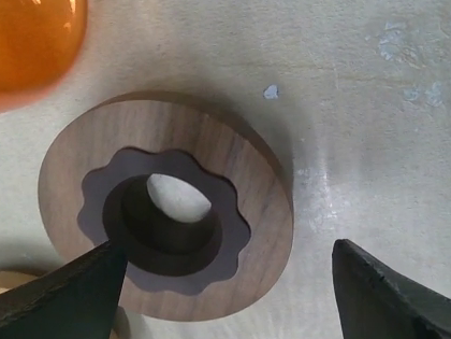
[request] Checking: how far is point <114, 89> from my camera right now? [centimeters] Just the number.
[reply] 16.9
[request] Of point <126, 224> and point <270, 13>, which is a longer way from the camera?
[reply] point <126, 224>
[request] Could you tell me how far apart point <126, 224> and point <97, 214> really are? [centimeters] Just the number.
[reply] 1.5
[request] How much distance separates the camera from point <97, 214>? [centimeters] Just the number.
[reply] 16.4
